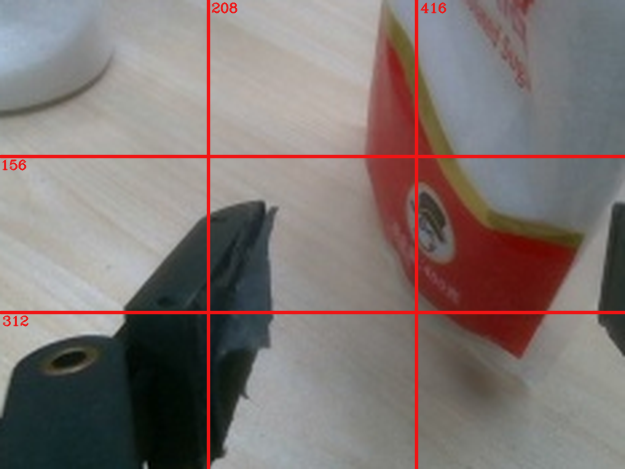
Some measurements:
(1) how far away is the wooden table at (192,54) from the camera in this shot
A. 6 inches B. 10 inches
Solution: B. 10 inches
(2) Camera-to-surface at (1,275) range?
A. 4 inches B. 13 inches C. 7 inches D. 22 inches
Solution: C. 7 inches
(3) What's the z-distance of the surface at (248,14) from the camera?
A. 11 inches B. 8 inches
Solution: A. 11 inches
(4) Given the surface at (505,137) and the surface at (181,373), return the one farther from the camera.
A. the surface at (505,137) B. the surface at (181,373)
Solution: A. the surface at (505,137)
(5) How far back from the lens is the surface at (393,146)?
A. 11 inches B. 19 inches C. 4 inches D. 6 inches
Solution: D. 6 inches
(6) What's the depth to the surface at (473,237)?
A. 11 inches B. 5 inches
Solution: B. 5 inches
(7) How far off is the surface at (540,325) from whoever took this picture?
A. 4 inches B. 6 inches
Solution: B. 6 inches
